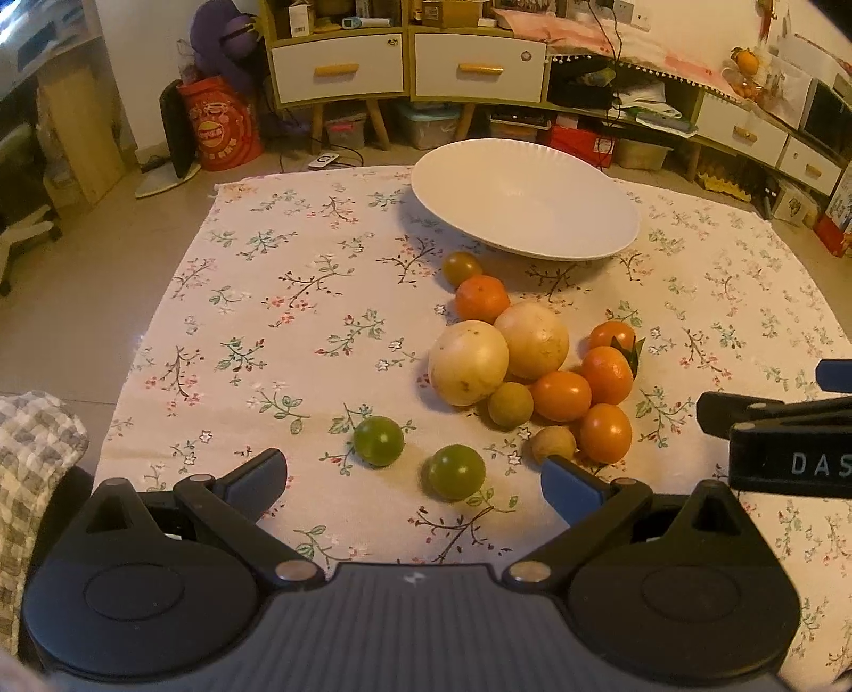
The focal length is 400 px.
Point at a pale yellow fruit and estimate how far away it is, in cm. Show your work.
Pixel: (468, 359)
Opposite edges: (432, 385), (503, 337)
Span in pixels = sqrt((503 - 432)^2 + (385 - 337)^2) = 86 px
Physical span: about 4.8 cm
Depth = focal length * physical span / span in pixels = 400 * 4.8 / 86 = 22.3 cm
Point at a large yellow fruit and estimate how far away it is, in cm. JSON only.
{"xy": [533, 332], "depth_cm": 23.4}
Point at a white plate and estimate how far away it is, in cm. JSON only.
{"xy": [525, 198], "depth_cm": 36.9}
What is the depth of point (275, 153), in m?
1.140
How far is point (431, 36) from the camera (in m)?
0.775
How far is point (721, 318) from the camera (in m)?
0.281
